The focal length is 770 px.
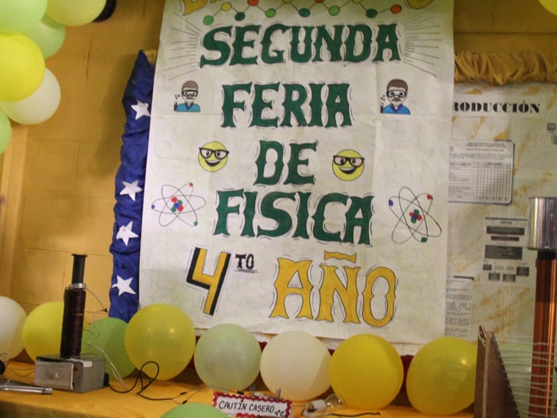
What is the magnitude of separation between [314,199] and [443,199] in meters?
0.43

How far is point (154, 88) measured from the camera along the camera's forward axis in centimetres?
286

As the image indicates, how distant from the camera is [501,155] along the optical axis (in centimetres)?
261

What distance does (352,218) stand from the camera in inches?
105

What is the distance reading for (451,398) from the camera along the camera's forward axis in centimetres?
227

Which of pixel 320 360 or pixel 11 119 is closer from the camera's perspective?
pixel 320 360

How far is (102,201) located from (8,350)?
0.65 metres

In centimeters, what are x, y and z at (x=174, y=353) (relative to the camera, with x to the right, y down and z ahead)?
(-34, 46, 246)

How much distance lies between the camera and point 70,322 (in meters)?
2.42

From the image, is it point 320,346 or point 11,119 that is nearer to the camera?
point 320,346

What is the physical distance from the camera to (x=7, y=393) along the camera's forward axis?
7.66 ft

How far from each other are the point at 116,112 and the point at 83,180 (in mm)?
296

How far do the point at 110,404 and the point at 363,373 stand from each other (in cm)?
75

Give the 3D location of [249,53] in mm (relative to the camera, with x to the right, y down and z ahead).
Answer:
(-109, -572, 2819)

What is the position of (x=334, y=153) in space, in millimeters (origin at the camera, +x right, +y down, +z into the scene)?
(195, -194, 2704)

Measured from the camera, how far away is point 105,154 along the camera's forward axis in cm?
297

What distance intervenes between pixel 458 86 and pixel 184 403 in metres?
1.39

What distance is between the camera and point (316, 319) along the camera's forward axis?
2645 millimetres

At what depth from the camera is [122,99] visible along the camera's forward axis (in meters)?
2.96

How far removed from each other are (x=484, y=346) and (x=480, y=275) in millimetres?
553

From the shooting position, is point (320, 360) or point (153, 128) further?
point (153, 128)
